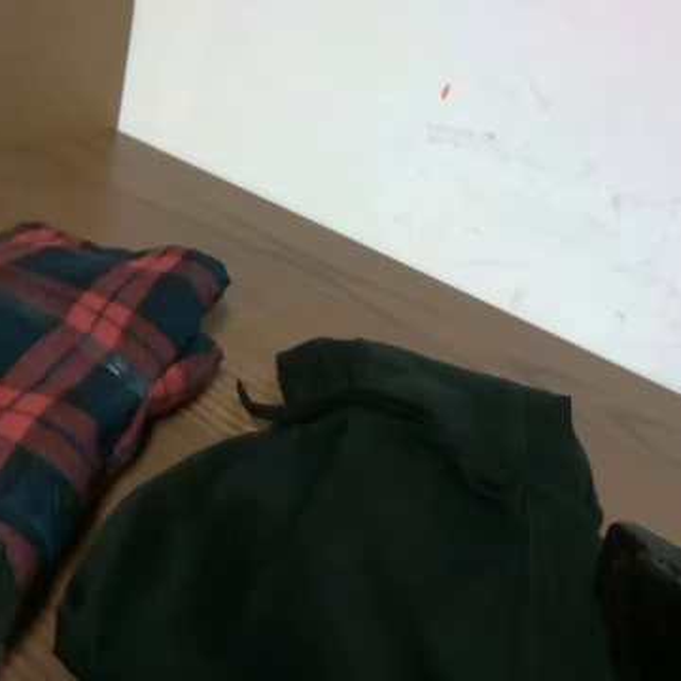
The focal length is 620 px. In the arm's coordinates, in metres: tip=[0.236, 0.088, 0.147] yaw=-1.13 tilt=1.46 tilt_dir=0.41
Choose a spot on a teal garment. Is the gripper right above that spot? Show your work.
Teal garment: at (366, 545)
Spot straight below the gripper: below the picture
Offset right in the picture ~ 0.067 m
Offset up in the picture ~ 0.104 m
Picture right, in the arm's axes = (cos(yaw), sin(yaw)) = (cos(-1.13), sin(-1.13)) = (0.427, -0.904)
Picture up, in the arm's axes = (-sin(yaw), cos(yaw)) = (0.904, 0.427)
Move = offset right * picture right + offset up * picture up = 0.067 * (0.427, -0.904) + 0.104 * (0.904, 0.427) = (0.123, -0.016) m
Goal = tip + move = (0.236, 0.088) + (0.123, -0.016) = (0.359, 0.072) m
Length of the move = sqrt(0.123**2 + (-0.016)**2) = 0.124 m
Lined up (within 0.02 m)? 0.124 >= 0.02, so no
